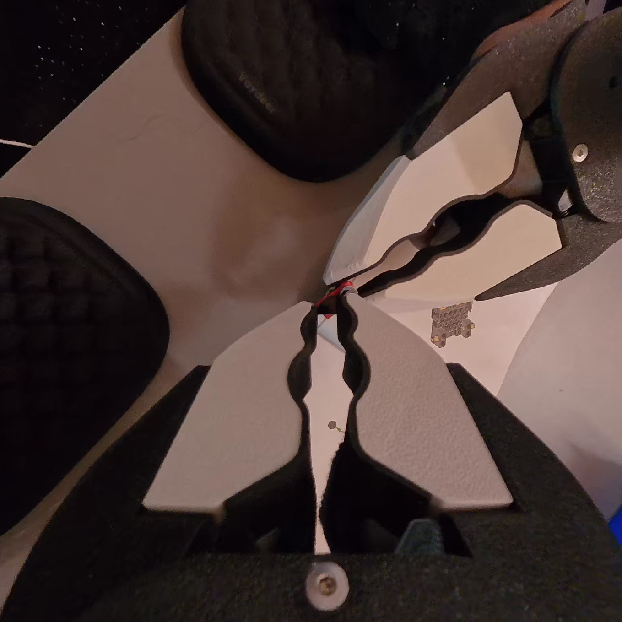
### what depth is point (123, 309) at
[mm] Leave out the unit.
200

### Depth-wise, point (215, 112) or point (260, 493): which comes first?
point (260, 493)

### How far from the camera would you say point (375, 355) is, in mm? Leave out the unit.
96

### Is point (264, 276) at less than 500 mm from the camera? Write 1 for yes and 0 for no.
1

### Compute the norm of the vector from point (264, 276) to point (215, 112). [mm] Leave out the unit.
96

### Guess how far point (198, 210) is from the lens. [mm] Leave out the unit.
221

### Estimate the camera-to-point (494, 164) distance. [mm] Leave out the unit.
135

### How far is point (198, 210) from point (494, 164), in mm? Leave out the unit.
157

